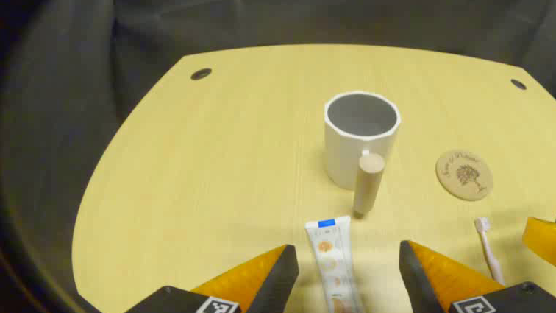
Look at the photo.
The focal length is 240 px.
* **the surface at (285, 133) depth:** 0.331m.
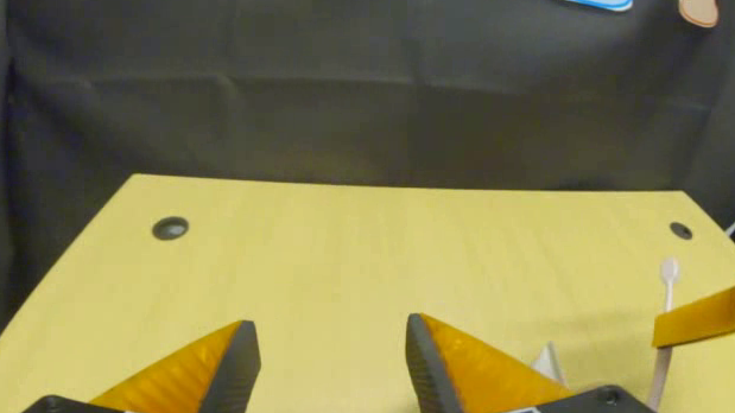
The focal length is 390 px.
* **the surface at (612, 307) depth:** 0.394m.
